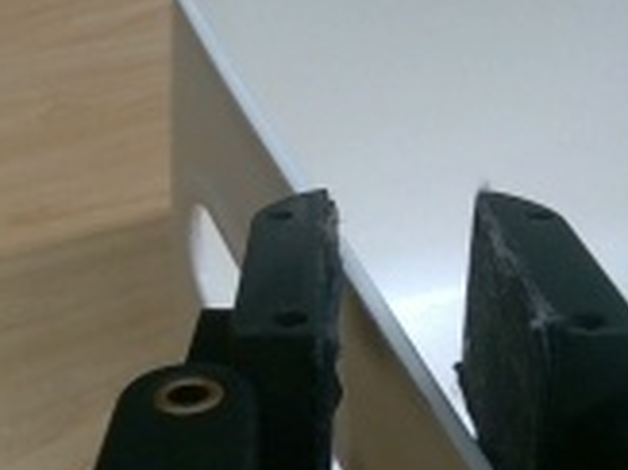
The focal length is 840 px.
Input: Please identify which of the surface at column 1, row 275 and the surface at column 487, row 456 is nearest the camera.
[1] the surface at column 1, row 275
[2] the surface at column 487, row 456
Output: [2] the surface at column 487, row 456
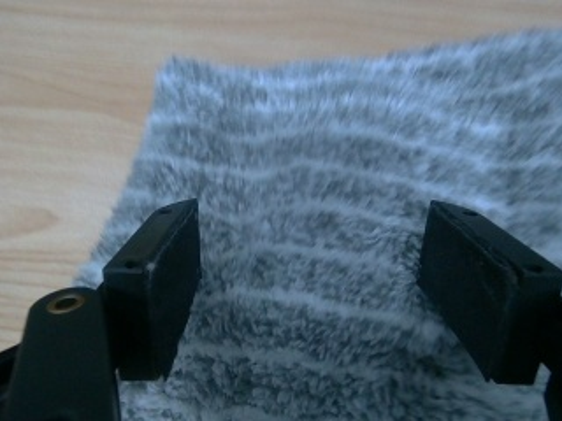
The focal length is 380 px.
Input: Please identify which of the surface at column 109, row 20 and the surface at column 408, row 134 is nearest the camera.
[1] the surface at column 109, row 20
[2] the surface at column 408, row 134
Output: [2] the surface at column 408, row 134
